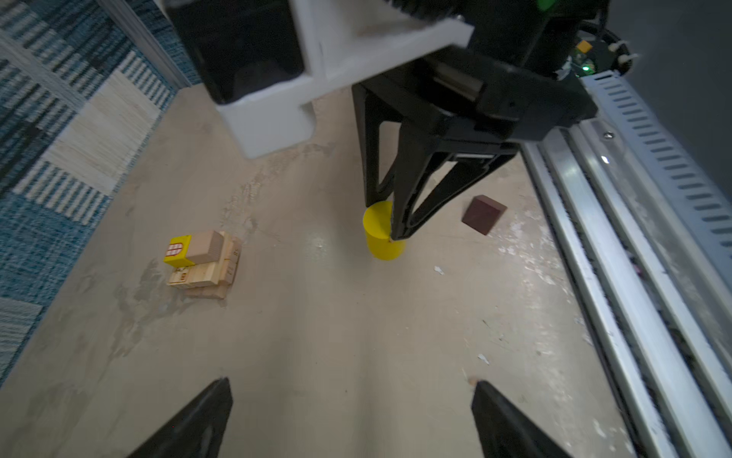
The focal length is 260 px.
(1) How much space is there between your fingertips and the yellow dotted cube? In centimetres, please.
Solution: 28.4
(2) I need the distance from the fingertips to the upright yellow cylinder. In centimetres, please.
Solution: 9.1
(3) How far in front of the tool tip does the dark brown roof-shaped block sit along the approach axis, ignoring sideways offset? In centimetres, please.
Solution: 17.7
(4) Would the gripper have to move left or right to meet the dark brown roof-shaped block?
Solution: right
